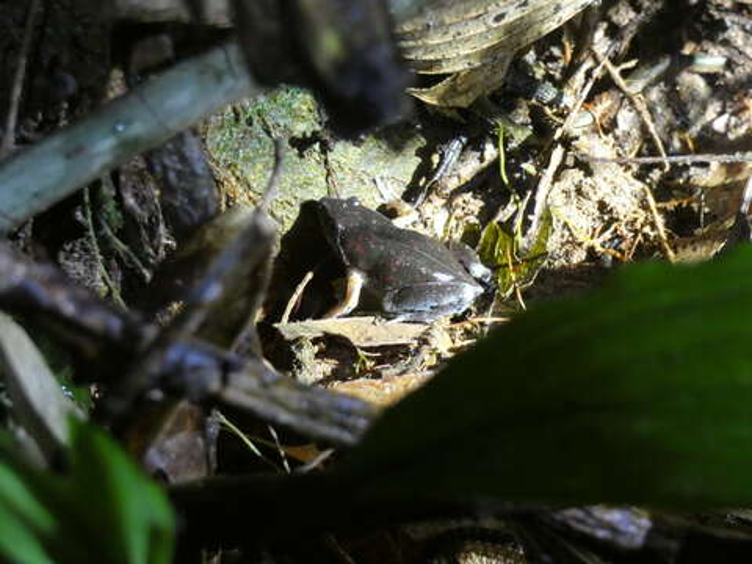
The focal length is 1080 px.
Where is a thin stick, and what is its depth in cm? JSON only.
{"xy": [636, 104], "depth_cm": 30.0}
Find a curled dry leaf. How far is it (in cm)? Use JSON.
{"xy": [354, 331], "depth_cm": 27.3}
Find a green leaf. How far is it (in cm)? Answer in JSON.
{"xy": [511, 254], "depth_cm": 28.9}
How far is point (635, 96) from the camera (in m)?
0.300
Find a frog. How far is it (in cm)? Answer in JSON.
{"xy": [397, 265], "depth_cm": 29.3}
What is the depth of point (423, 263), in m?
0.289
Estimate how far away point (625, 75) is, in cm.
30.3
